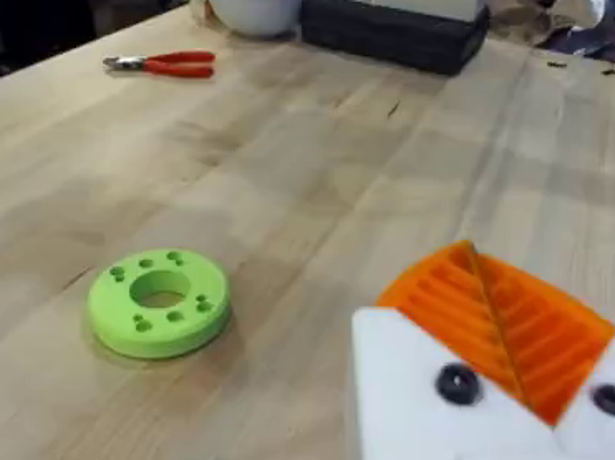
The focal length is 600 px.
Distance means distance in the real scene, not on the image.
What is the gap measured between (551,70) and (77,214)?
2.173 feet

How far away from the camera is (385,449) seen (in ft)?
0.315

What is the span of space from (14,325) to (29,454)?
0.334 ft

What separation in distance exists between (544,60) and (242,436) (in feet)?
2.463

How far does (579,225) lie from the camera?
517 mm

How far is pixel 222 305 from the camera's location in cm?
38.3

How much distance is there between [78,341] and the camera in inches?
14.82

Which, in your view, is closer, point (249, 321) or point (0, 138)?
point (249, 321)

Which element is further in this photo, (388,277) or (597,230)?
(597,230)

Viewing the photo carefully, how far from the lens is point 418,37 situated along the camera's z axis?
30.62 inches

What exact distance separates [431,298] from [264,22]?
2.479 feet

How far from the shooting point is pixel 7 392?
0.342 meters

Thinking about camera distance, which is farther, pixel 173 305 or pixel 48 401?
pixel 173 305

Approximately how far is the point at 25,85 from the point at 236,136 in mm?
262

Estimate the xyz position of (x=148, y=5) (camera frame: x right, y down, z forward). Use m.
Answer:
(-0.575, -0.813, 2.217)

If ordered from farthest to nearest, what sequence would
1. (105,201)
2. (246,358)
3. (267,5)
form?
(267,5) > (105,201) > (246,358)

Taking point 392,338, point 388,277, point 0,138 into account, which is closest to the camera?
point 392,338

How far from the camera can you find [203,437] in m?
0.325

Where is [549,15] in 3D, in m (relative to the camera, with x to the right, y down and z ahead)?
(0.425, -0.376, 1.054)

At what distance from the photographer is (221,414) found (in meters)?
0.337

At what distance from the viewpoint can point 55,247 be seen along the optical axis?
45.1 centimetres

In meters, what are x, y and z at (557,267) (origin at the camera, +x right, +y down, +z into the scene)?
(0.196, 0.029, 0.466)

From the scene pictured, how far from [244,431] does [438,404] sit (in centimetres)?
24.4
